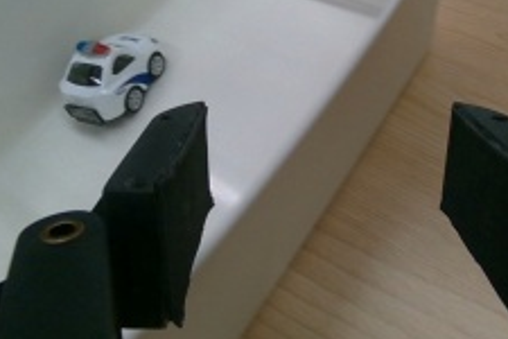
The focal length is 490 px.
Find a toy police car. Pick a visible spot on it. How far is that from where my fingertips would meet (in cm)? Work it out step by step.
Where the fingertips would meet: pixel (324, 141), depth ~ 11.2 cm
Toy police car: pixel (111, 77), depth ~ 26.8 cm
Ahead = object depth - fingertip depth = 26.8 - 11.2 = 15.6 cm
Right of the fingertips ~ -10.4 cm
Down from the fingertips ~ -2.5 cm
Distance = sqrt(ahead**2 + right**2 + down**2) = sqrt(15.6**2 + (-10.4)**2 + (-2.5)**2) = 18.9 cm
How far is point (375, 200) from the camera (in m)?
0.227
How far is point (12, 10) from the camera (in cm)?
26.1
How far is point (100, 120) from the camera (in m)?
0.275
